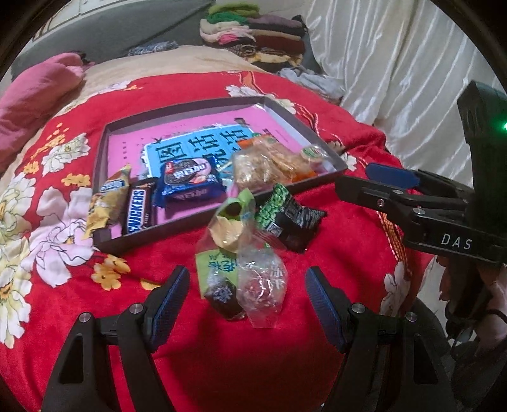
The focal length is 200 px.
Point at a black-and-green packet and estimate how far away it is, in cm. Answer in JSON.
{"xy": [287, 219], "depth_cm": 17.1}
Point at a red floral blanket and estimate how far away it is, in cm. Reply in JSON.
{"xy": [222, 364], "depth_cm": 11.8}
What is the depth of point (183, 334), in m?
0.127
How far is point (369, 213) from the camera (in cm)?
22.8
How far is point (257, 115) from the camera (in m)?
0.320
